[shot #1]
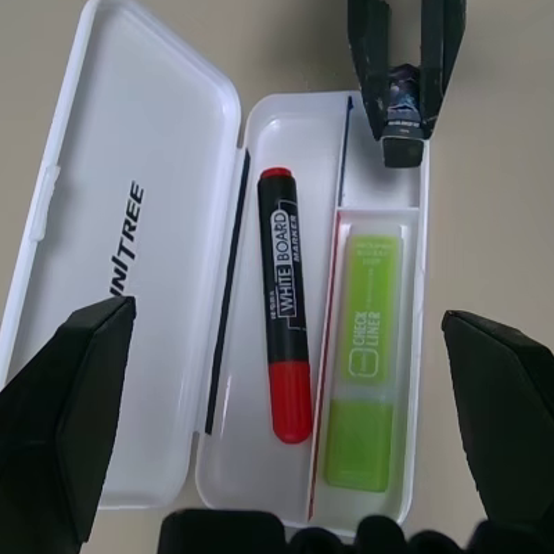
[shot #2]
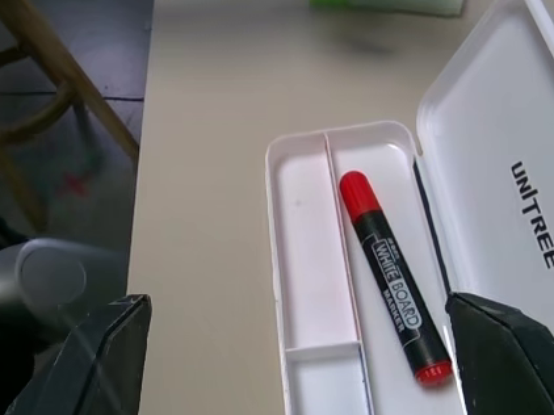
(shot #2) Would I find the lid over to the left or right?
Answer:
right
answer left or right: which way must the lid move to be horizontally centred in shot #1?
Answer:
right
